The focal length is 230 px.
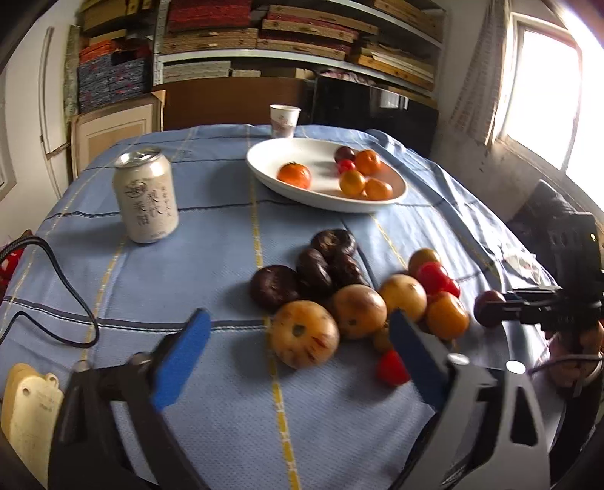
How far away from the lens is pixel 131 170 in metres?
0.160

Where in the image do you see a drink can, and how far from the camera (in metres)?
(146, 196), 0.178 metres

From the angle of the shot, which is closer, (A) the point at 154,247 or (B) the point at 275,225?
(A) the point at 154,247

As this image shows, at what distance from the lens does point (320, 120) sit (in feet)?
3.926

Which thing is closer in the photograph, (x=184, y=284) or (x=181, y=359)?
(x=181, y=359)

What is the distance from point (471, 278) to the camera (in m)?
0.242

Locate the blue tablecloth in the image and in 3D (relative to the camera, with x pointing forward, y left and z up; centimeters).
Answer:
(189, 264), at (20.3, 10.4, -1.5)

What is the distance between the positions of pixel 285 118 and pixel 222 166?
0.723ft

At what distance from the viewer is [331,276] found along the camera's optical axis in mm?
182

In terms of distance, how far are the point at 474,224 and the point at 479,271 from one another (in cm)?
15.4

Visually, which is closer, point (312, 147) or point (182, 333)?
point (182, 333)

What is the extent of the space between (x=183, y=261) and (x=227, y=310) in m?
0.073

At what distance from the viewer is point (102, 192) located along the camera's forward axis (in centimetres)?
27.0

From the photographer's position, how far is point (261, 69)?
1.095m

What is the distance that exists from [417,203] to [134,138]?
72.7cm

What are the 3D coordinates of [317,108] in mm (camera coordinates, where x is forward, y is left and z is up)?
(1149, -106, 799)

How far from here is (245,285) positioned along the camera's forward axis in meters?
0.195

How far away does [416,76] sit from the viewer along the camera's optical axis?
1.138 metres

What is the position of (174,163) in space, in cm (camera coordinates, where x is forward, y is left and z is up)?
(37.0, 23.3, 15.9)

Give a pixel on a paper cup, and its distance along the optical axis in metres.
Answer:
(284, 121), 0.487 metres
